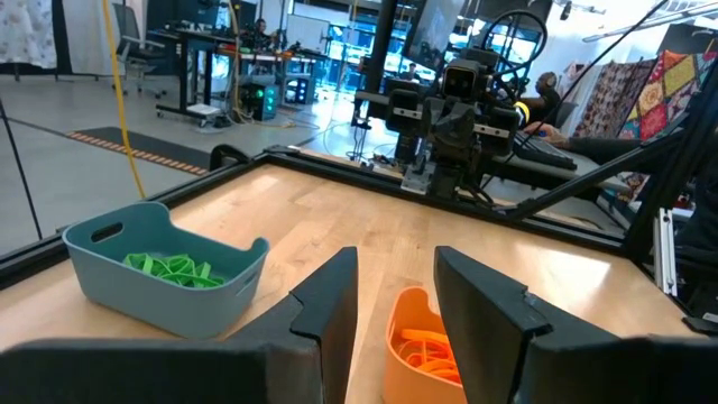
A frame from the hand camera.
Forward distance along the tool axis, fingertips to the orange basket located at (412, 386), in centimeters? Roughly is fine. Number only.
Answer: 9
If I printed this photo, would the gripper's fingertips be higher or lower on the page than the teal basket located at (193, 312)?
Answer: higher
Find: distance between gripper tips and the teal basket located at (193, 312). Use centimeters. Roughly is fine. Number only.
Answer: 22
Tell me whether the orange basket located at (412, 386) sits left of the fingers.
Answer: no
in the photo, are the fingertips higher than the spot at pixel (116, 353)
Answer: yes
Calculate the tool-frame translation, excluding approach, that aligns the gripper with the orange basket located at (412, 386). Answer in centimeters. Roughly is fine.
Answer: right 2, down 14
